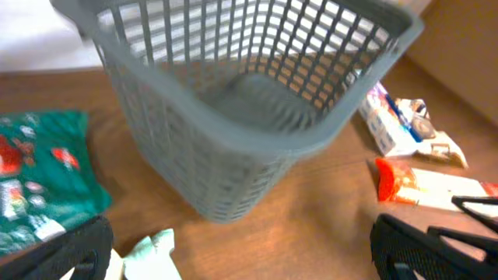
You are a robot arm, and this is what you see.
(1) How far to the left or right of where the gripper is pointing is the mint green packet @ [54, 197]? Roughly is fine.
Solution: 25 centimetres to the left.
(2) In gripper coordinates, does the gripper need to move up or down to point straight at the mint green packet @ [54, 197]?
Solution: Down.
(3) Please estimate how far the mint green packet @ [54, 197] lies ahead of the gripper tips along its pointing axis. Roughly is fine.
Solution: Roughly 19 centimetres.
